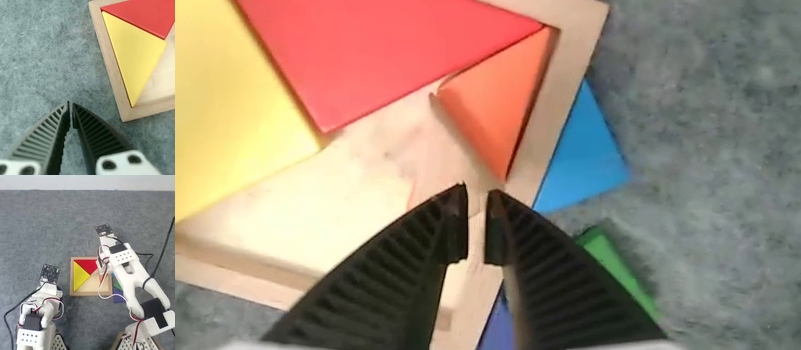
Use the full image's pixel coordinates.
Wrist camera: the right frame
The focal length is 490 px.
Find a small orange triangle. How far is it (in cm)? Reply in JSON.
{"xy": [499, 108], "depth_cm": 13.6}
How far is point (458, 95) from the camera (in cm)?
13.5
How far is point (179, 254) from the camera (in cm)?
15.4
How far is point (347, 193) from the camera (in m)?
0.155
